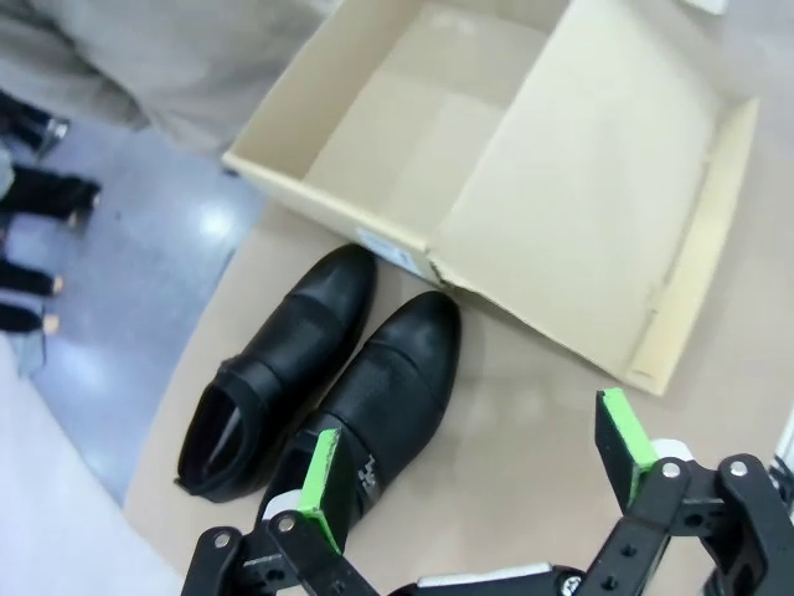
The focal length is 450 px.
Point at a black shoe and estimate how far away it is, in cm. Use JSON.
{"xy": [263, 388], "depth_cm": 34.4}
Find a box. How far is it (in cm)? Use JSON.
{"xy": [541, 155], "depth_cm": 31.0}
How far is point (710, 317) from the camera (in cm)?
34.4
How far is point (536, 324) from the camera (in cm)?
29.7
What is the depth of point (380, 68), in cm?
47.7
